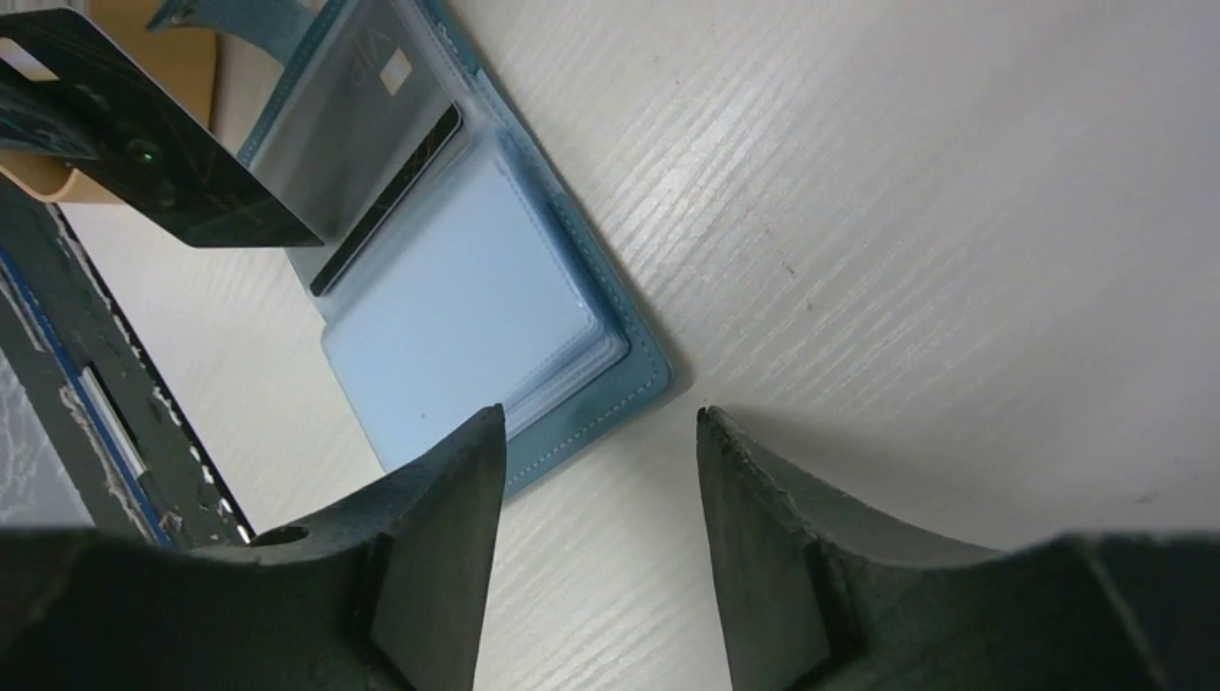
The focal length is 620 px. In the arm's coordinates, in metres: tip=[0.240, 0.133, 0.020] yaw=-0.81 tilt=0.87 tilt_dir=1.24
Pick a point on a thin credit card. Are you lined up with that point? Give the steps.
Thin credit card: at (167, 169)
Where the gripper would land if lowered vertically: (618, 409)
Error right in the image ≈ -0.115 m
Error up in the image ≈ 0.062 m
Image right, in the arm's axes = (cos(yaw), sin(yaw)) = (cos(-0.81), sin(-0.81)) = (0.689, -0.724)
Image up, in the arm's axes = (-sin(yaw), cos(yaw)) = (0.724, 0.689)
Move = error right × image right + error up × image up = -0.115 × (0.689, -0.724) + 0.062 × (0.724, 0.689) = (-0.034, 0.126) m
Target = tip + move = (0.240, 0.133) + (-0.034, 0.126) = (0.206, 0.259) m
Length of the move = √((-0.034)² + 0.126²) = 0.131 m
Lined up (within 0.02 m)? 0.131 ≥ 0.02, so no
